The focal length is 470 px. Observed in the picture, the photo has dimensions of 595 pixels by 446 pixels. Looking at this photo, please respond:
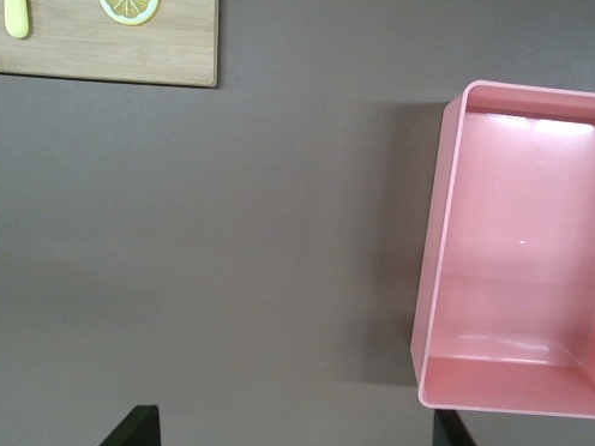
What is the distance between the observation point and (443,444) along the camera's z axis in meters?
0.127

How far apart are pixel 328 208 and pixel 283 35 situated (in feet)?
0.618

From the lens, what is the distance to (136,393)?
581mm

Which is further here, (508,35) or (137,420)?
(508,35)

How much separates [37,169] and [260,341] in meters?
0.317

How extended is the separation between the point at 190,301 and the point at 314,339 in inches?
6.12

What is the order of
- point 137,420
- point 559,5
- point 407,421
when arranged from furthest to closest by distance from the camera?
point 407,421, point 559,5, point 137,420

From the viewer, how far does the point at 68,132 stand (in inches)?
20.81

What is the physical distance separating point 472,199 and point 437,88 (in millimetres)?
129

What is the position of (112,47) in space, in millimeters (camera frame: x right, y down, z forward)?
(-187, -178, 495)

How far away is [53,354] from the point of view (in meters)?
0.577

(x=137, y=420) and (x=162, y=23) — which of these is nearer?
(x=137, y=420)

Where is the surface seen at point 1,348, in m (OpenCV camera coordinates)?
(-0.359, 0.153, 0.580)

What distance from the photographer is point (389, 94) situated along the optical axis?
0.502 meters

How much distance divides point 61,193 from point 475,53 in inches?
18.88

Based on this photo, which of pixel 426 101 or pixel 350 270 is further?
pixel 350 270

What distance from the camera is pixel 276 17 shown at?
49.5 centimetres

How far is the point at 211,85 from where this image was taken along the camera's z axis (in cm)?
50.0

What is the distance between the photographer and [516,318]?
534 mm

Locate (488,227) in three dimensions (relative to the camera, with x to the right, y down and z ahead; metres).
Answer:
(0.220, 0.005, 0.518)

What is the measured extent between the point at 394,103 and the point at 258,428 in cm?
42.8

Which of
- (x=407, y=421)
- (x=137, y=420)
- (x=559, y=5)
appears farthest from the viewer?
(x=407, y=421)

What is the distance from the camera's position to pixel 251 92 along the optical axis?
0.510 meters
